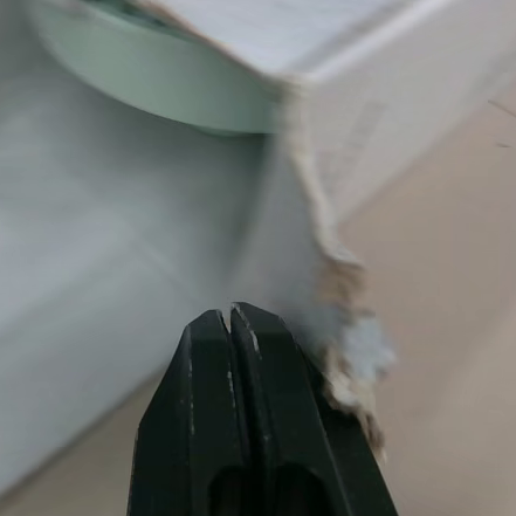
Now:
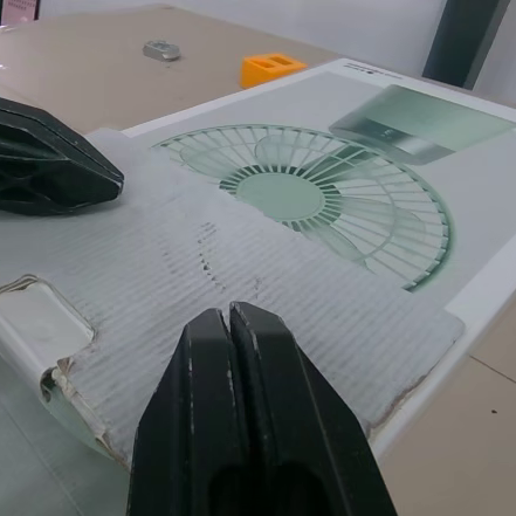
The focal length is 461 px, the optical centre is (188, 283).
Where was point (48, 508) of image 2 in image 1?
[95, 191]
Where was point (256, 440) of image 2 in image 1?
on the gripper
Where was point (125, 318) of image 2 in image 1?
out of view
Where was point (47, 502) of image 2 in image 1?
[94, 186]
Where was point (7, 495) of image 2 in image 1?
[56, 180]
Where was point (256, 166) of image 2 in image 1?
out of view
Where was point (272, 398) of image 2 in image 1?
on the gripper
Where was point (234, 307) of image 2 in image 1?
on the gripper
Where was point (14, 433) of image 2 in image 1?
[57, 134]
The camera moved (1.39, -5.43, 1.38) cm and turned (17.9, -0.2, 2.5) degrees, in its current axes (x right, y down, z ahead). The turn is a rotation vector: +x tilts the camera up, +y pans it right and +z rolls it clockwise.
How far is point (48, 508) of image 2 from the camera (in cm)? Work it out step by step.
Same point in image 1: (95, 191)
Lens distortion: small
Corrected for the turn = (95, 191) rotated by (-17.9, 0.2, -2.5) degrees = (97, 340)
Parallax in y = 340 - 508 = -168 px
Pixels from centre = 340 - 283 = 57 px
Depth = (focal length × move down - pixels from centre × move ahead) / parallax = (461 × (-5.43) - 57 × 1.38) / (-168) = (-2503.23 - 78.66) / (-168) = -2581.89 / (-168) = 15.4 cm
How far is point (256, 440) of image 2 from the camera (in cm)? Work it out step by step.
Same point in image 1: it moves with the camera, so can't triangulate
Estimated depth ≈ 6.3 cm
